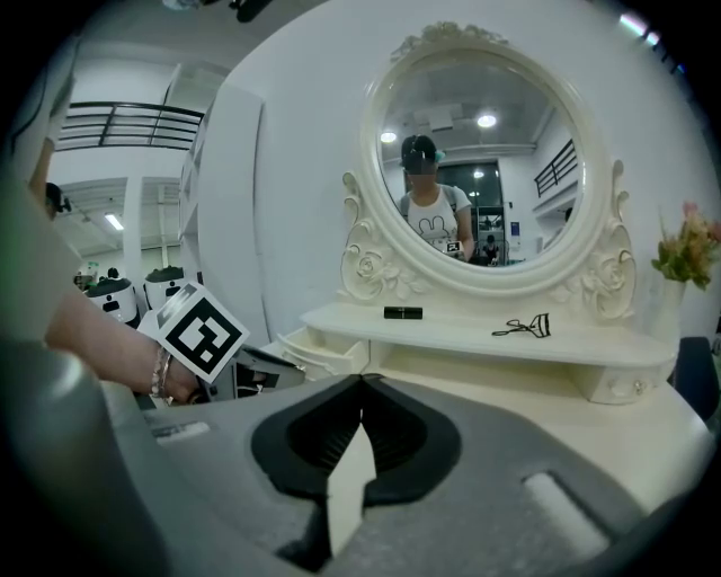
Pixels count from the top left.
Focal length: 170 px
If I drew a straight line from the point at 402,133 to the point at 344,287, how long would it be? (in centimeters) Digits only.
40.8
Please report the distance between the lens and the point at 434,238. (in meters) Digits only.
0.315
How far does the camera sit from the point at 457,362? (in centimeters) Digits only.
28.9
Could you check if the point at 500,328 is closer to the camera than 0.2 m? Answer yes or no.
No.
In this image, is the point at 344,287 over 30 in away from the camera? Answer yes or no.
No.
